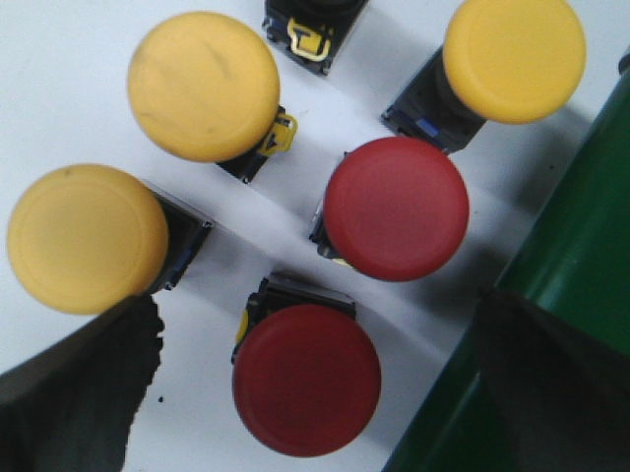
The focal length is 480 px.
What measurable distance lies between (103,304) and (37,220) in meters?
0.026

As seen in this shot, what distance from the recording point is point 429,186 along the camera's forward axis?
12.5 centimetres

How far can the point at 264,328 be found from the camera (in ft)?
0.406

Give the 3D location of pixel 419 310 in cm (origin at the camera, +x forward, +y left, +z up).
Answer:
(20.2, -4.3, -4.0)

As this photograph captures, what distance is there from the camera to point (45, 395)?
0.220 feet

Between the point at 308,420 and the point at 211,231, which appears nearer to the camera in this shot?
the point at 308,420

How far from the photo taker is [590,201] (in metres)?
0.137

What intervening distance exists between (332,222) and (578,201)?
0.072 meters

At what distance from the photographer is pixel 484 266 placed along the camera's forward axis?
204 millimetres

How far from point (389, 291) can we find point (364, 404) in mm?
81

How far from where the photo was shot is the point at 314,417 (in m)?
0.122

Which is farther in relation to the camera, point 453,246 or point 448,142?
point 448,142

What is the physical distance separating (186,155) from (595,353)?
0.097 m

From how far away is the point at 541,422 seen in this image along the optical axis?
3.27 inches

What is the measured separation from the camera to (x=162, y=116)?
0.120 m

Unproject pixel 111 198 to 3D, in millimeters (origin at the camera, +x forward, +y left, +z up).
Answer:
(119, 50, 4)
